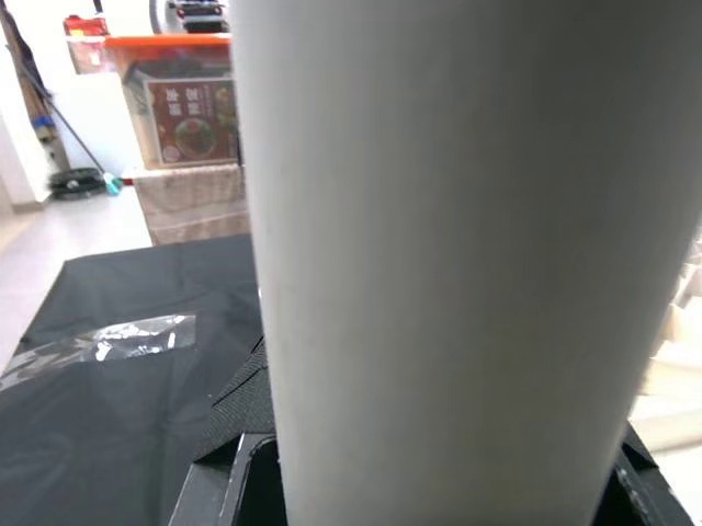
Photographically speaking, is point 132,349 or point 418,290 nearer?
point 418,290

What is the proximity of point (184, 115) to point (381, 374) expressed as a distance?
0.976 metres

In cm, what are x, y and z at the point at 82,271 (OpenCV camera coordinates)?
(-31.6, 2.0, 51.8)

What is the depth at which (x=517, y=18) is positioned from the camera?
0.036 metres

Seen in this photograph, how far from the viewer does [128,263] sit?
1.736ft

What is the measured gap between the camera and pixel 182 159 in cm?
95.0

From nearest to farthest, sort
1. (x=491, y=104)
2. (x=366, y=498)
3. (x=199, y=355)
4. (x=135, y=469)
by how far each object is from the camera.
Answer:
1. (x=491, y=104)
2. (x=366, y=498)
3. (x=135, y=469)
4. (x=199, y=355)

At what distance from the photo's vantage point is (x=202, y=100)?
90.5 cm

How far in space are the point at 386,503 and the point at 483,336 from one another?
30 millimetres

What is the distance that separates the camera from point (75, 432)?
299 mm

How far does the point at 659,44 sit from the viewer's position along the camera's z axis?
0.036 m

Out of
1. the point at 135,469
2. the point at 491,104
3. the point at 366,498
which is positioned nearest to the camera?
the point at 491,104

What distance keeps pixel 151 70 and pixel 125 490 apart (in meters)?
0.840

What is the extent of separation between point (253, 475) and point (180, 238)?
97.9 cm

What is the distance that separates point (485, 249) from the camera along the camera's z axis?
44 mm

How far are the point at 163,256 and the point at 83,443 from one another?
282 mm

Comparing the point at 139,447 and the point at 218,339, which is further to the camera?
the point at 218,339

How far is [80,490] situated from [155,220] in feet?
2.490

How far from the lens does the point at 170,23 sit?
931 mm

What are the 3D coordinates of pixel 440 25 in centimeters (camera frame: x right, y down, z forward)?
(0.8, -1.9, 3.7)

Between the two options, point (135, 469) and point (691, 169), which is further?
point (135, 469)

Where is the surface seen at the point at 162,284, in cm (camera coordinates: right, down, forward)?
(-20.3, 3.2, 47.6)

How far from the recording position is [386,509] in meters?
0.061
